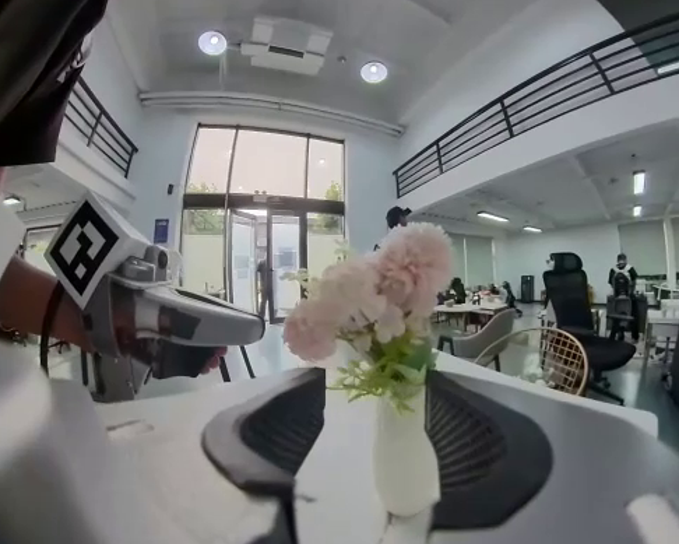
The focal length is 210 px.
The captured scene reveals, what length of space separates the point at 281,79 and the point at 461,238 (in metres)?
6.509

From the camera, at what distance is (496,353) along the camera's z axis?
96.8 cm

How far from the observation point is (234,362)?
9.187 ft

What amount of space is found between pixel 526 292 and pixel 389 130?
21.628 feet

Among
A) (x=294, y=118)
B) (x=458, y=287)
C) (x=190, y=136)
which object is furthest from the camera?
(x=458, y=287)

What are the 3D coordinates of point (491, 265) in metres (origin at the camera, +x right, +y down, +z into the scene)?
(4.967, -0.213, 5.890)

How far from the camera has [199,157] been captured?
4099 mm

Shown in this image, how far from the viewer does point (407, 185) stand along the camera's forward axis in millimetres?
4711

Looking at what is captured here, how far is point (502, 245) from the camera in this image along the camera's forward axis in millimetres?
5721

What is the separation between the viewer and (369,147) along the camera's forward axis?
4.989 meters

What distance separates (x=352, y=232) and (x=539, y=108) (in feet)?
13.951

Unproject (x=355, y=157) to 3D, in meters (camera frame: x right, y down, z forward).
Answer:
(0.344, -2.884, 4.913)

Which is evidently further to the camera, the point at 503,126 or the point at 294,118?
the point at 294,118

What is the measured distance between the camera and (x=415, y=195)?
426.6 centimetres

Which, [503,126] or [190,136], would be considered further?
[190,136]

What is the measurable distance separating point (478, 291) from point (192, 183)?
26.950 ft

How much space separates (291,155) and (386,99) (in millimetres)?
3065

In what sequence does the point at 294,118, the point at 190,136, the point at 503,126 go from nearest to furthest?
the point at 503,126 → the point at 190,136 → the point at 294,118

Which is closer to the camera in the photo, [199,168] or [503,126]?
[503,126]

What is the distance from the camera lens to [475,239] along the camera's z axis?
18.930 ft

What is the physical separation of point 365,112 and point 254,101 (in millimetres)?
2701

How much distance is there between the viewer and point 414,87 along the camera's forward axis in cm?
396.0

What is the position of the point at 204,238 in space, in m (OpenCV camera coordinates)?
(-2.924, -0.700, 4.257)
